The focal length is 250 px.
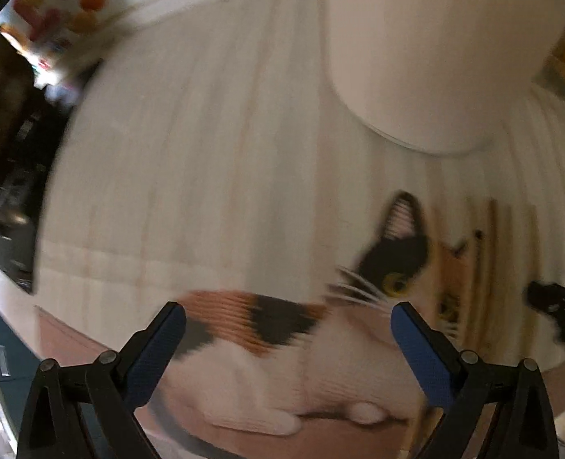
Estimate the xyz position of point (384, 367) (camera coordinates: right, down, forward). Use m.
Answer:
(0.068, 0.094, 0.142)

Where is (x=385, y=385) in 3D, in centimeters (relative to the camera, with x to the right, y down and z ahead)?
(7.0, 10.8, 13.8)

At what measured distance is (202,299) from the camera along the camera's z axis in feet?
0.568

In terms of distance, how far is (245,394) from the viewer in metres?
0.153

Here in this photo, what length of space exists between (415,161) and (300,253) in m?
0.110

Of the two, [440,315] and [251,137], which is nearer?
[440,315]

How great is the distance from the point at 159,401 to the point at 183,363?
5.4 centimetres

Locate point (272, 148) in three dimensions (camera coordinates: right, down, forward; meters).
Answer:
(-0.008, -0.062, 0.187)

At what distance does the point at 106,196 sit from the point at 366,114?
9.92 inches

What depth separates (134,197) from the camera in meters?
0.203

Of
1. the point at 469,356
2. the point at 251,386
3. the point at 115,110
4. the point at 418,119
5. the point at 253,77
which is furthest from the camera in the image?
the point at 115,110

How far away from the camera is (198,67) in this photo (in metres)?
0.224

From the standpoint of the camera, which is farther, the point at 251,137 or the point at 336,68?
the point at 251,137

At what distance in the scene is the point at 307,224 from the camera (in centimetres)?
17.1

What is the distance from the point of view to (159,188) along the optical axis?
0.652 feet

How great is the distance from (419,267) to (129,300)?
232mm

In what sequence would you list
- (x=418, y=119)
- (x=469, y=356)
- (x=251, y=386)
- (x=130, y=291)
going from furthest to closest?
(x=130, y=291) > (x=251, y=386) > (x=418, y=119) > (x=469, y=356)

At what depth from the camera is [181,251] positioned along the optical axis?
0.602 ft

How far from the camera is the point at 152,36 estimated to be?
0.880 feet

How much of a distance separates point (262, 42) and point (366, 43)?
0.536 ft

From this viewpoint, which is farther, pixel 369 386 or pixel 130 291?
pixel 130 291

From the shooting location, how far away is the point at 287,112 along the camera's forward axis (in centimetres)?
19.2

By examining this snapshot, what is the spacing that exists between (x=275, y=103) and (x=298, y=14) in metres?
0.157
